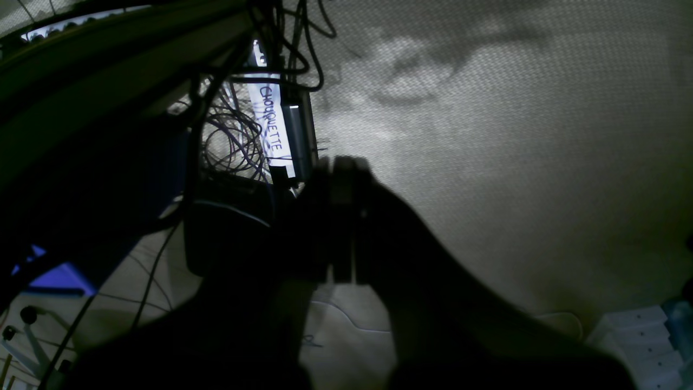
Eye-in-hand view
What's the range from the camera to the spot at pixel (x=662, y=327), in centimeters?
approximately 92.9 centimeters
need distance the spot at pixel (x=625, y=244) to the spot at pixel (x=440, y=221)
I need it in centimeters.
approximately 56.6 centimeters
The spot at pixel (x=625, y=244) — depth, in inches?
approximately 34.0 inches
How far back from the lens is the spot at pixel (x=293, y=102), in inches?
approximately 24.0 inches
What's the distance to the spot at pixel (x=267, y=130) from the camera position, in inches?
approximately 25.1 inches
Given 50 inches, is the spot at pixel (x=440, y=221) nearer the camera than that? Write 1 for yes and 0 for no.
1
